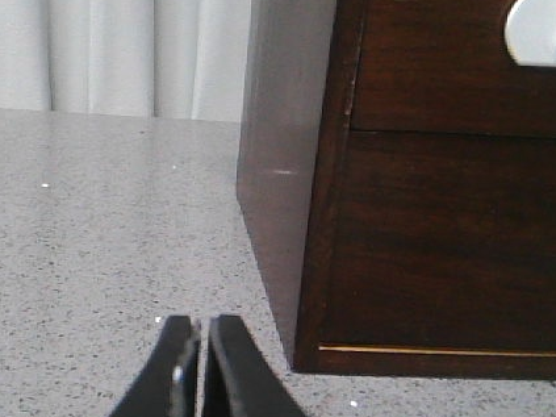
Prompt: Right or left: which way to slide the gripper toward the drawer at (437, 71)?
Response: Right

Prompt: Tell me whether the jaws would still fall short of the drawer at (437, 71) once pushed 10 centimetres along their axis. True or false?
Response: True

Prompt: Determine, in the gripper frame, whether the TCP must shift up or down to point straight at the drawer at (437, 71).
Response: Up

